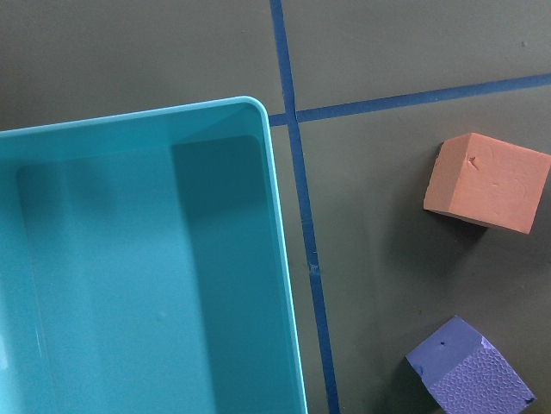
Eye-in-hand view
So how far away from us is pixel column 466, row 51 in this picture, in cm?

34.6 centimetres

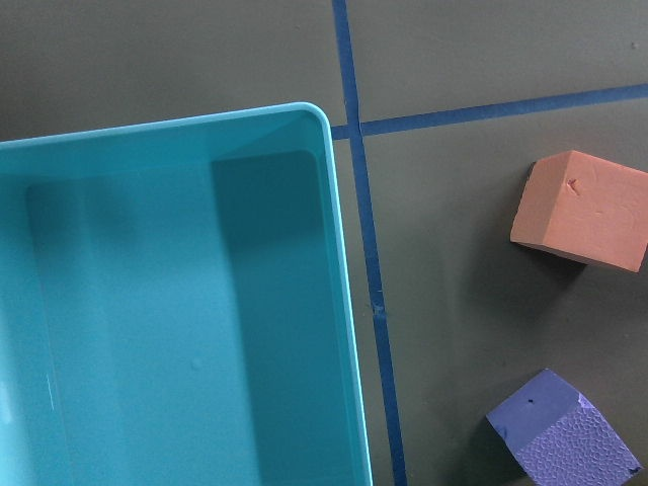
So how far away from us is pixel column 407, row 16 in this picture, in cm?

34.0 centimetres

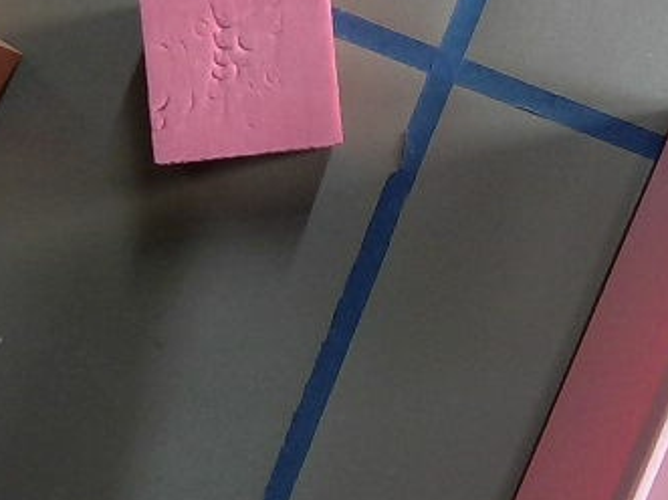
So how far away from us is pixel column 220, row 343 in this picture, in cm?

35.8 centimetres

